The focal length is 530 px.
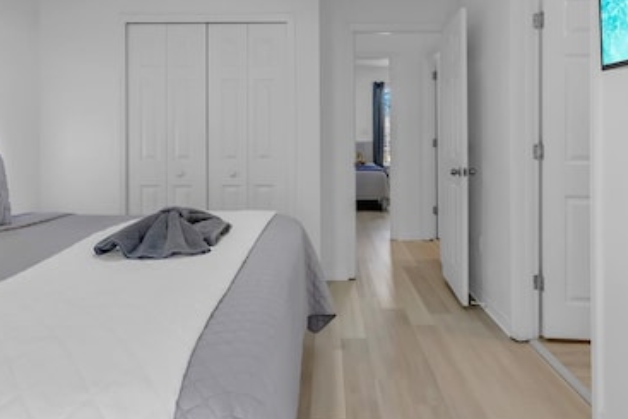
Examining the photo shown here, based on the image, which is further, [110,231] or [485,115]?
[485,115]

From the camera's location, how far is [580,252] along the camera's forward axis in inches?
120

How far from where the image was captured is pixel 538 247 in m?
3.12

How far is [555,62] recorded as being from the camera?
9.69ft

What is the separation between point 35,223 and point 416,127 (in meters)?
4.54

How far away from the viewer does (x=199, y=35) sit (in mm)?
3942

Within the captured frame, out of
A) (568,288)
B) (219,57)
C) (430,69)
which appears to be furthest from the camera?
(430,69)

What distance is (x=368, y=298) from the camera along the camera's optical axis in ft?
13.0

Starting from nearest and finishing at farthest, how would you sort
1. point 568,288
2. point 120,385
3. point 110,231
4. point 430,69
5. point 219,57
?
point 120,385 < point 110,231 < point 568,288 < point 219,57 < point 430,69

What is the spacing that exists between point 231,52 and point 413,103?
9.77 ft

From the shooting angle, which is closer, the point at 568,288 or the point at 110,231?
the point at 110,231

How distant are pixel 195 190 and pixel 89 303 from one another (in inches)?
107

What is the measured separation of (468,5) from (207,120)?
2154 mm

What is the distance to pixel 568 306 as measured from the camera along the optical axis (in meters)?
3.10

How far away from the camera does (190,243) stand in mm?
1988

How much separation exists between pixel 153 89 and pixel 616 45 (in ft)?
10.6

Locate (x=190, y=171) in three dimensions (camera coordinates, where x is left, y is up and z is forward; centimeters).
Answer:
(93, 29, 404)

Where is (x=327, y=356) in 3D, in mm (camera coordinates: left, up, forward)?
(-77, -775, 2896)

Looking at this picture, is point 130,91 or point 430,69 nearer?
point 130,91

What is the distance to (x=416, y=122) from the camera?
6.31 metres

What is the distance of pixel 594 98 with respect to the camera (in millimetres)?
2032

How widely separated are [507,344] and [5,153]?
11.2ft

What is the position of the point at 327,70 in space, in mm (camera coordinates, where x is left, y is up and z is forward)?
(-115, 1132, 4236)
